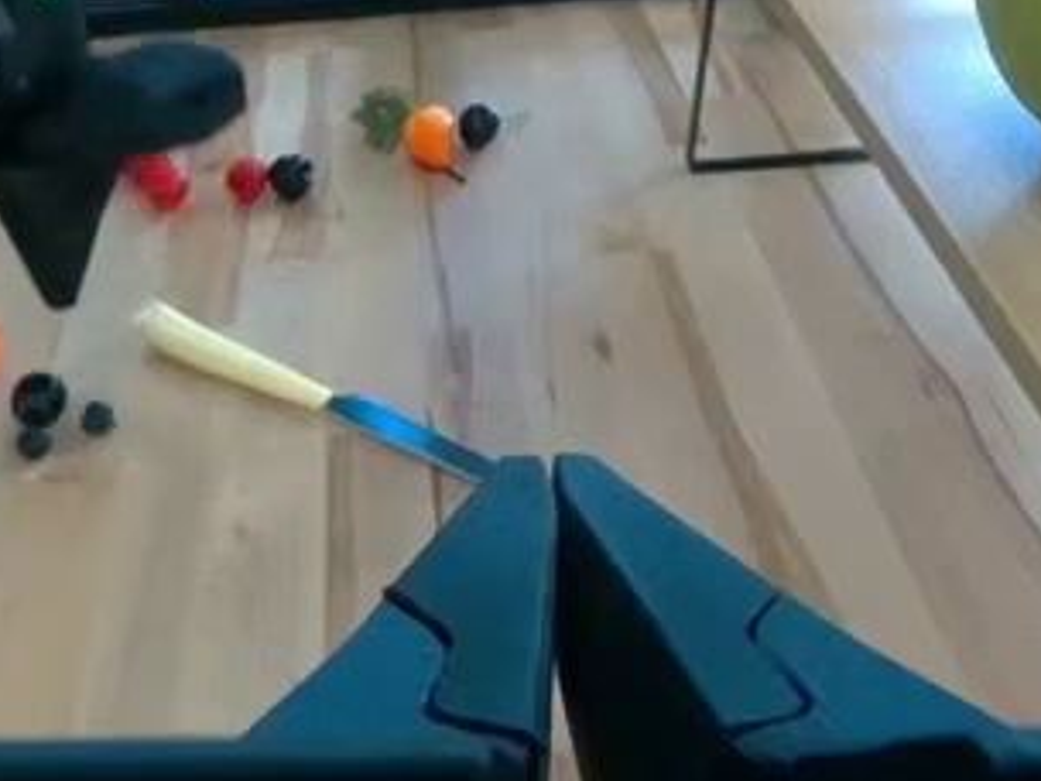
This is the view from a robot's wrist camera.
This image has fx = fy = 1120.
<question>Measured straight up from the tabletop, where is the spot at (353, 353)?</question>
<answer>Its height is 0 millimetres.</answer>
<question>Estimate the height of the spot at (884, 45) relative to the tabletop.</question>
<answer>Its height is 145 millimetres.</answer>
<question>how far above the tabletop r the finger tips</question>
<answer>I'd estimate 260 millimetres.</answer>
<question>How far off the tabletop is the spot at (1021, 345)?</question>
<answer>Its height is 141 millimetres.</answer>
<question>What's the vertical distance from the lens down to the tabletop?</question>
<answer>It's 345 millimetres up.</answer>
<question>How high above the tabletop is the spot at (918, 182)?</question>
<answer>Its height is 144 millimetres.</answer>
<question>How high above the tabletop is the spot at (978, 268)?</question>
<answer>It's 143 millimetres up.</answer>
